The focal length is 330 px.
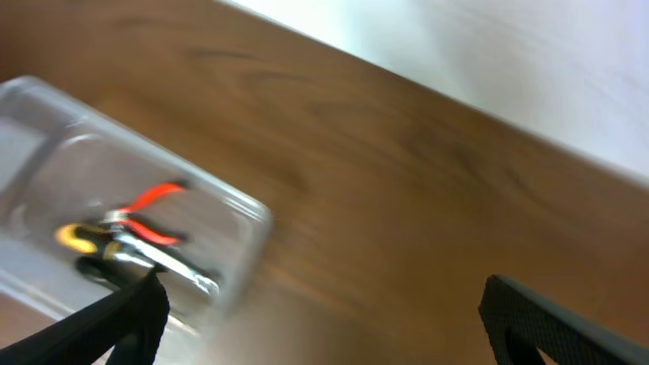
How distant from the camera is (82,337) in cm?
6.3

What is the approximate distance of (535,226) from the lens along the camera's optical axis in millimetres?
469

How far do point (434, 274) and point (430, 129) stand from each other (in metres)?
0.21

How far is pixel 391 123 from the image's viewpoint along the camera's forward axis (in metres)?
0.48

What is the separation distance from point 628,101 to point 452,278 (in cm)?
30.4

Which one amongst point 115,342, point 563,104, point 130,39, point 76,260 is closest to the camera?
point 115,342

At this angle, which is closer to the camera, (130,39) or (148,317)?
(148,317)

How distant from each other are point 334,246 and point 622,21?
0.39 meters

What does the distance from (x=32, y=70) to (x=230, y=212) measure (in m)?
0.34

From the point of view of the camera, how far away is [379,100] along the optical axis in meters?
0.49

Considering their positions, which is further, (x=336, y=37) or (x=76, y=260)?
(x=336, y=37)

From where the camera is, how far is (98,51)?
1.542ft

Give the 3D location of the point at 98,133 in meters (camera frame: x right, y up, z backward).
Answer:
(-0.304, 0.065, -0.445)

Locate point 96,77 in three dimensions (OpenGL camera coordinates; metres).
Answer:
(-0.318, 0.147, -0.461)

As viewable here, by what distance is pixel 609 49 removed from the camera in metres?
0.35

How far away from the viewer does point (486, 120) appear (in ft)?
1.63

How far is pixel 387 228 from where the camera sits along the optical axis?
17.74 inches

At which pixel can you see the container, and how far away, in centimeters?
(238, 238), 43.1 centimeters
